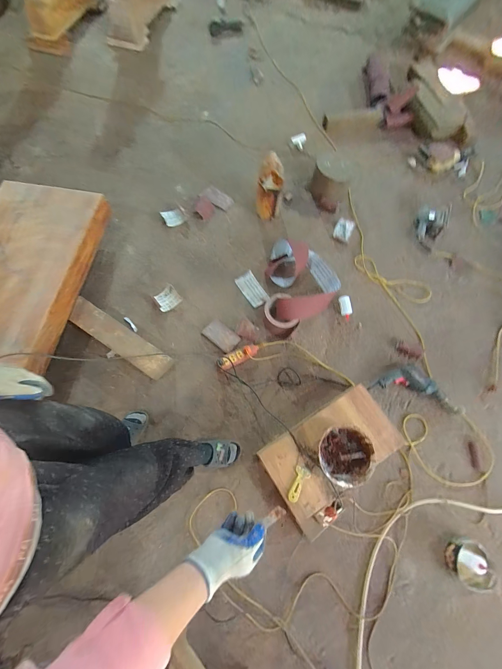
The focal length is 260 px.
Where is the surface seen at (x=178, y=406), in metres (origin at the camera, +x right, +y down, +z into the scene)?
(-0.333, 0.334, 1.192)

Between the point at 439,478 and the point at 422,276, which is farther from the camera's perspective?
the point at 422,276

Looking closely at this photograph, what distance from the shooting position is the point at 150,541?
989mm

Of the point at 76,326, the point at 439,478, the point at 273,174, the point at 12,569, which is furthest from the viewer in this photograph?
the point at 273,174

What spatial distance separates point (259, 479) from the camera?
108.1 centimetres

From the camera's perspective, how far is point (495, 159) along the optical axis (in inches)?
68.27

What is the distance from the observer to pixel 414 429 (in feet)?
3.851

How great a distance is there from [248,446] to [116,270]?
118.1cm

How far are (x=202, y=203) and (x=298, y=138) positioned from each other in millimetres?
730

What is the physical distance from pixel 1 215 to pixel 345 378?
1967 mm

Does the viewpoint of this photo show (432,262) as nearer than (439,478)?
No

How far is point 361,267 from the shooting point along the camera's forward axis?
147.0cm

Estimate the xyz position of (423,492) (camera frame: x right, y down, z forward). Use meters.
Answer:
(0.707, 0.650, 1.063)

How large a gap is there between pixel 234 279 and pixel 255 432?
0.788 metres

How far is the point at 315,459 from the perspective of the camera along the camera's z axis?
0.986 m

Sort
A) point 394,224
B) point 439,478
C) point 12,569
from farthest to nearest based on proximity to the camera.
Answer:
point 394,224, point 439,478, point 12,569

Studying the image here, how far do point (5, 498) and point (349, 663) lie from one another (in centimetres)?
125.1

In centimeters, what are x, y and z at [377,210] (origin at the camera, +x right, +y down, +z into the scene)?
(75.4, -73.4, 161.2)

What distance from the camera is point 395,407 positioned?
1.220 metres

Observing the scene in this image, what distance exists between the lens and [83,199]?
1.371 metres

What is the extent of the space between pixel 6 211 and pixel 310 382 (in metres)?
1.797

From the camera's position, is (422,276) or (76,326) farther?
(422,276)

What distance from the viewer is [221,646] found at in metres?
0.896
